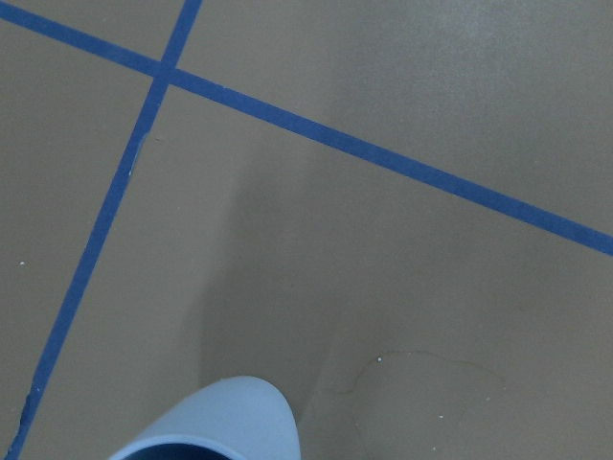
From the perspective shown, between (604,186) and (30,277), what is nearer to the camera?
(604,186)

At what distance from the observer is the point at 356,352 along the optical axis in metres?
0.254

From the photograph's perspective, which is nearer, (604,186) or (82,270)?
(604,186)

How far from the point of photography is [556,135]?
24.6cm

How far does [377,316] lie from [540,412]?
0.344 ft

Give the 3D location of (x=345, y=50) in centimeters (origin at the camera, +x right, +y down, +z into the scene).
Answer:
(2.2, -10.3, 25.5)

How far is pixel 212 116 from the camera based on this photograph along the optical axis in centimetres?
26.0

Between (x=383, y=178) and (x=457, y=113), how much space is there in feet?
0.181

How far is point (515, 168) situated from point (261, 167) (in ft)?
0.474

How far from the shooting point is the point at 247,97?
259 mm

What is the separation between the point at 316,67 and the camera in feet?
0.840

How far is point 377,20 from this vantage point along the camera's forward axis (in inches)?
9.99

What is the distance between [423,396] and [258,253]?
0.411 feet

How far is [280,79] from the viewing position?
0.845 ft

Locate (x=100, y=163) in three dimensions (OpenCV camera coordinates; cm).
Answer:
(-12.4, -3.9, 26.5)

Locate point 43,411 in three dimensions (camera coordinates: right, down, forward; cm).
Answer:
(-16.0, 11.1, 26.8)

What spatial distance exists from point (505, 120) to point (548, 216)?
0.059m

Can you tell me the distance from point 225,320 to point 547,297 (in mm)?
183

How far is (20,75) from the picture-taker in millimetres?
269

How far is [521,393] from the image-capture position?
0.248 m
